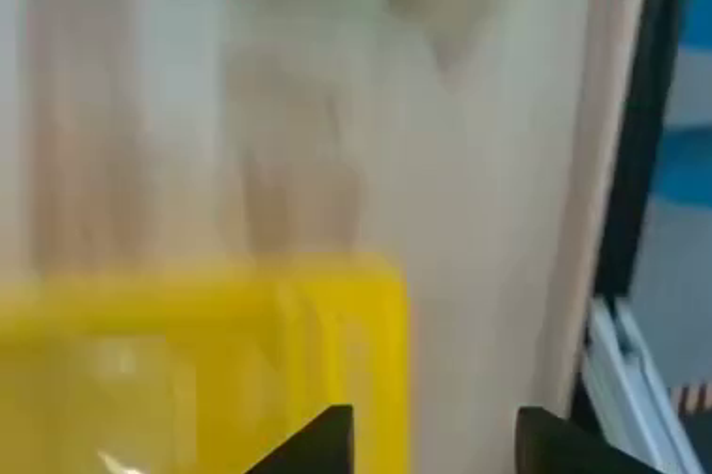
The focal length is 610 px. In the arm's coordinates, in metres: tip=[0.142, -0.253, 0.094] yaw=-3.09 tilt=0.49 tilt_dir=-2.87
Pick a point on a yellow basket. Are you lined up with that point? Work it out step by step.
Yellow basket: pixel (19, 424)
Going straight down, the gripper lands at: (270, 319)
Gap right in the image ≈ -0.074 m
Gap up in the image ≈ -0.024 m
Image right, in the arm's axes = (cos(yaw), sin(yaw)) = (cos(-3.09), sin(-3.09)) = (-0.999, -0.052)
Image up, in the arm's axes = (-sin(yaw), cos(yaw)) = (0.052, -0.999)
Move = gap right × image right + gap up × image up = -0.074 × (-0.999, -0.052) + (-0.024) × (0.052, -0.999) = (0.073, 0.028) m
Goal = tip + move = (0.142, -0.253) + (0.073, 0.028) = (0.215, -0.225) m
Length of the move = √(0.073² + 0.028²) = 0.078 m
Lined up (within 0.02 m)? 0.078 ≥ 0.02, so no
